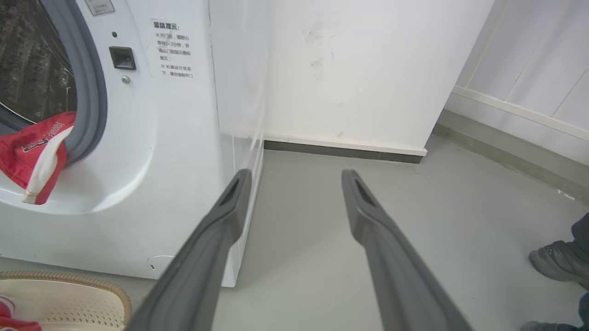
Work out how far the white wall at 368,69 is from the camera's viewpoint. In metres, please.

I'd estimate 0.790 m.

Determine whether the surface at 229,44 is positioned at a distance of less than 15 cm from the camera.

no

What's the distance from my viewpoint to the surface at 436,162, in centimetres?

Around 105.0 cm.

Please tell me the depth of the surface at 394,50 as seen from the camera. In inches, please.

I'd estimate 29.8 in.

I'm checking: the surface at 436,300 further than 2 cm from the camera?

yes

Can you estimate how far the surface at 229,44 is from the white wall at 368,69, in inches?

About 25.7 in apart.

